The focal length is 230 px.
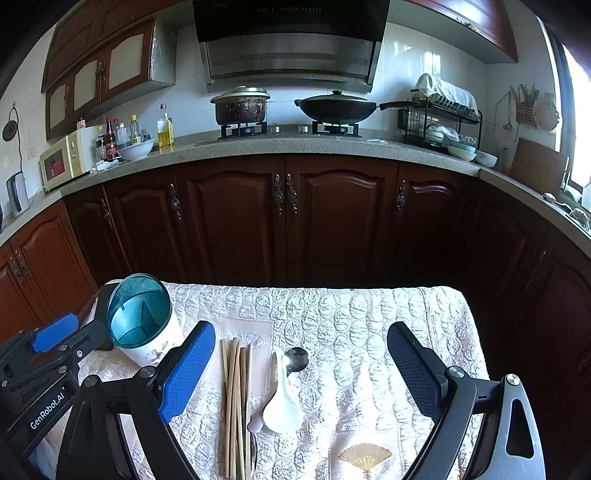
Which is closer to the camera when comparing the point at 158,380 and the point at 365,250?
the point at 158,380

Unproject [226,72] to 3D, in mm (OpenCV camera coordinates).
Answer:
(-367, -985, 828)

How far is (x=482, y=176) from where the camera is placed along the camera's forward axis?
0.643 meters

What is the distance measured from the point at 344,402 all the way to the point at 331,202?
0.651 metres

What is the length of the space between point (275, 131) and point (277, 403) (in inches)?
32.65

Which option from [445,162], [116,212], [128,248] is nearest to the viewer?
[445,162]

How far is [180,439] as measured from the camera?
216mm

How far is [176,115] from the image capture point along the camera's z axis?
38.98 inches

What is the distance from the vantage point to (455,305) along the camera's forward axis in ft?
1.233

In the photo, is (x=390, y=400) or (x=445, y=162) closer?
(x=390, y=400)

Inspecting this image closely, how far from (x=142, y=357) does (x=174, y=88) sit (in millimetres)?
1412

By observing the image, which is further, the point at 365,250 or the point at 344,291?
the point at 365,250

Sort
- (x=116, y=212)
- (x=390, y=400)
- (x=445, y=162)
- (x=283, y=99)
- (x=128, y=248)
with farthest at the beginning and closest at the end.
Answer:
(x=283, y=99) > (x=128, y=248) > (x=116, y=212) > (x=445, y=162) > (x=390, y=400)

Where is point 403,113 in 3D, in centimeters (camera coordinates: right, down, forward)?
(58.9, -83.3, 97.8)

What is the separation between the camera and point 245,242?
0.872 meters

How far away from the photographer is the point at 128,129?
0.849 metres

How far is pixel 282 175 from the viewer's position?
0.722 metres

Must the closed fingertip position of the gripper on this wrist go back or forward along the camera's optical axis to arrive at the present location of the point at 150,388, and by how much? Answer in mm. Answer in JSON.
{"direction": "back", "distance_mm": 69}

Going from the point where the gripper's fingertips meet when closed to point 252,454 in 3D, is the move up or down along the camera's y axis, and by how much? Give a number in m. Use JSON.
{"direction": "down", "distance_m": 0.216}

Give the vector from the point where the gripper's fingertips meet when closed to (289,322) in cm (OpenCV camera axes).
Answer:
(-1.6, 6.6, 25.2)

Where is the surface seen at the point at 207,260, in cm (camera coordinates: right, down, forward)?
(-38.3, -0.7, 91.6)

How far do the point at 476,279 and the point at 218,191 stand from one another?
3.677 ft

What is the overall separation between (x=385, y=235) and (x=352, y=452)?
2.570ft

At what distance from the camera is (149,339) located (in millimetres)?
240

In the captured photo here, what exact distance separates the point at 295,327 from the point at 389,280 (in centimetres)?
74.7

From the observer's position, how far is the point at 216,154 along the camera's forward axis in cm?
65.2

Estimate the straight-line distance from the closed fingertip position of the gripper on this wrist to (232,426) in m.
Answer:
0.238
